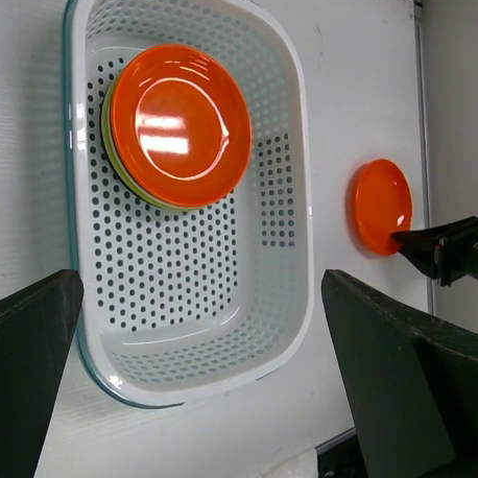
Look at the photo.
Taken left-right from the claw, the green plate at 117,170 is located 3.2 in left.
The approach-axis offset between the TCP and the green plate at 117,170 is 7.5 in.
